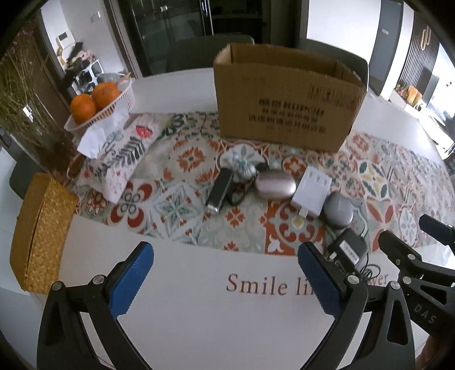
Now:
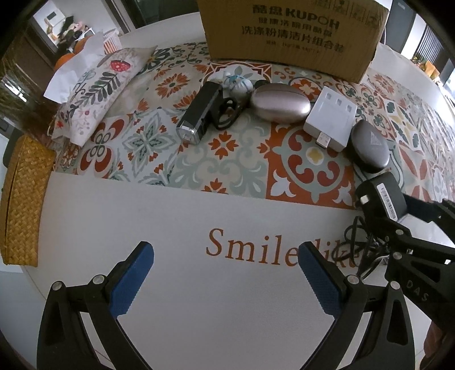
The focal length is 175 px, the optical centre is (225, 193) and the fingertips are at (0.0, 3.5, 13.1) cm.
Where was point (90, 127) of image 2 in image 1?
[122, 188]
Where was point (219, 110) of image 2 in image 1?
[232, 192]
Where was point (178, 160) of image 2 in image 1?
[203, 227]
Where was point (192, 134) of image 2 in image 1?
[215, 211]
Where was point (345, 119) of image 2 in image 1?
[320, 192]
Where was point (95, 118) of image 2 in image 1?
[126, 180]
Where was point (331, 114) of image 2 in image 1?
[310, 190]
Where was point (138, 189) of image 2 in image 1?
[172, 246]
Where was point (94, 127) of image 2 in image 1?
[124, 187]
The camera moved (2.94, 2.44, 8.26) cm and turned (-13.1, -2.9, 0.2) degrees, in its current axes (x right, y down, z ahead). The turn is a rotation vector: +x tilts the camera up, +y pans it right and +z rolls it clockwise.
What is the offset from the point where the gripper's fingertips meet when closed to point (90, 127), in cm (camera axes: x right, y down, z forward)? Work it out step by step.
Match in image 1: (122, 188)
Lens distortion: too large to triangulate
Estimated depth ≈ 18.2 cm
Right of the camera ≈ -19.5 cm
Down from the camera ≈ -9.4 cm
From the fingertips = (right, down, depth) − fingertips = (-19.5, -9.4, 18.2) − (0.0, 3.5, 13.1) = (-19.5, -12.9, 5.1) cm
If I closed now, would that point be between the fingertips? no
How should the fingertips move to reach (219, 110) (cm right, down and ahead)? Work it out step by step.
Match in image 1: (232, 192)
Lens distortion: too large to triangulate
Estimated depth ≈ 16.8 cm
Right of the camera ≈ -0.6 cm
Down from the camera ≈ -8.6 cm
From the fingertips = (right, down, depth) − fingertips = (-0.6, -8.6, 16.8) − (0.0, 3.5, 13.1) = (-0.6, -12.1, 3.7) cm
If I closed now, would that point be between the fingertips? no
